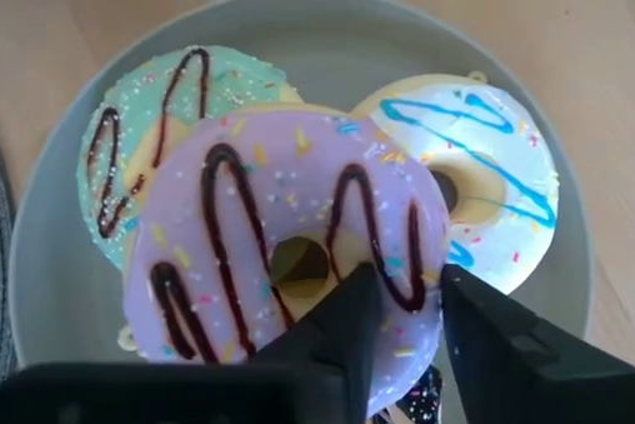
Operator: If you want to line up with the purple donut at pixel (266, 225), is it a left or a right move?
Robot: Left
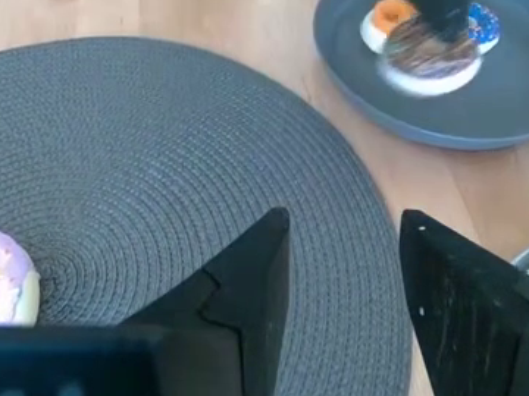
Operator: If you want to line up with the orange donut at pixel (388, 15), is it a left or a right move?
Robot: Right
